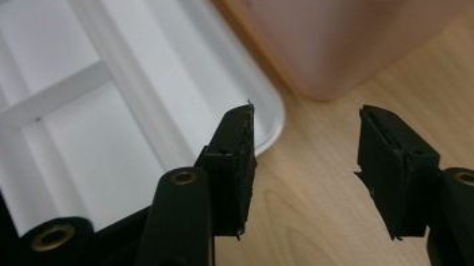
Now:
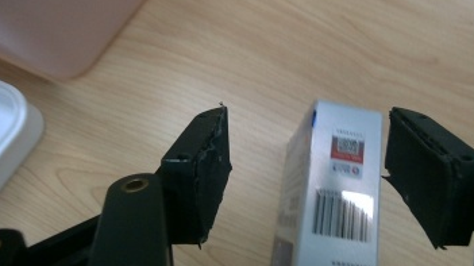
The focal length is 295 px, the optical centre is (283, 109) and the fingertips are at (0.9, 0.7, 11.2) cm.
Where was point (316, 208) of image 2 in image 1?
out of view
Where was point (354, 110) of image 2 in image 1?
out of view
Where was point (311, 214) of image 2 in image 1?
out of view
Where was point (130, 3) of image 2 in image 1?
[400, 49]
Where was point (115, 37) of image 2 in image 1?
[369, 77]
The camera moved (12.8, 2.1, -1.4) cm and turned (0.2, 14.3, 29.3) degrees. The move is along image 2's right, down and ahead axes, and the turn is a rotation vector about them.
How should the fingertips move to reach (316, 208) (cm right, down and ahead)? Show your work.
In image 1: out of view, so can't triangulate
Depth ≈ 12.9 cm
Right of the camera = (x − centre x) × depth ÷ focal length = (316 − 283) × 12.9 ÷ 295 = 1.4 cm
Down from the camera = (y − centre y) × depth ÷ focal length = (208 − 109) × 12.9 ÷ 295 = 4.3 cm
From the fingertips = (right, down, depth) − fingertips = (1.4, 4.3, 12.9) − (0.9, 0.7, 11.2) = (0.5, 3.6, 1.7) cm
If I closed now, would that point be between the fingertips? no
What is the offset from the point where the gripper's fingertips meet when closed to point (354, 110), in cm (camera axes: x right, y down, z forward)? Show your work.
In image 1: out of view, so can't triangulate
Depth ≈ 14.7 cm
Right of the camera = (x − centre x) × depth ÷ focal length = (354 − 283) × 14.7 ÷ 295 = 3.5 cm
Down from the camera = (y − centre y) × depth ÷ focal length = (110 − 109) × 14.7 ÷ 295 = 0.0 cm
From the fingertips = (right, down, depth) − fingertips = (3.5, 0.0, 14.7) − (0.9, 0.7, 11.2) = (2.6, -0.7, 3.5) cm
If I closed now, would that point be between the fingertips? no
